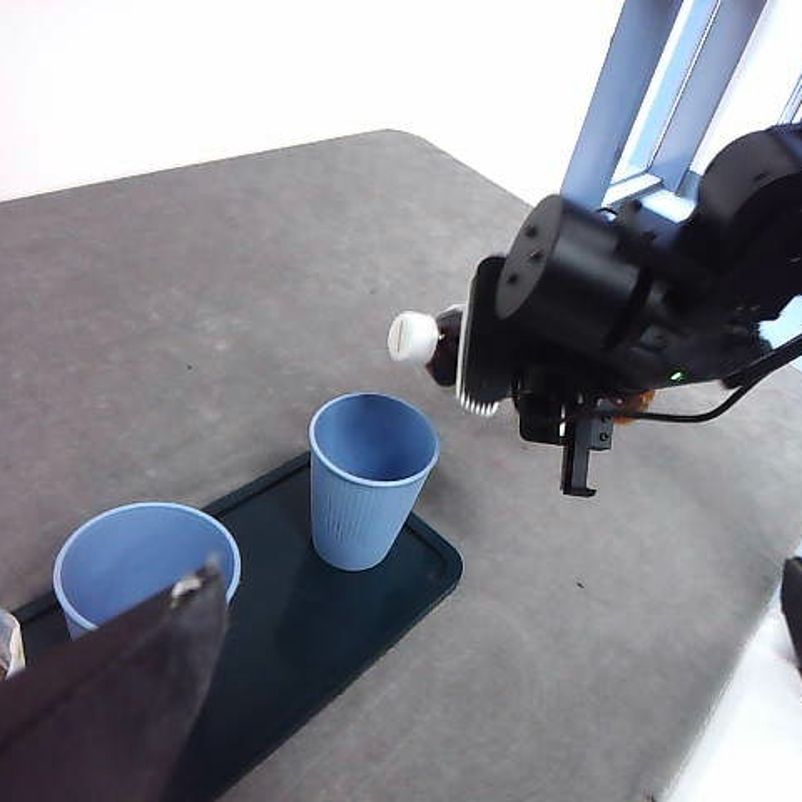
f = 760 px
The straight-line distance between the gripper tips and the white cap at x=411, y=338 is 33.2 cm.
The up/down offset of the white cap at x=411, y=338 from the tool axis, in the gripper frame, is 4.9 cm down.
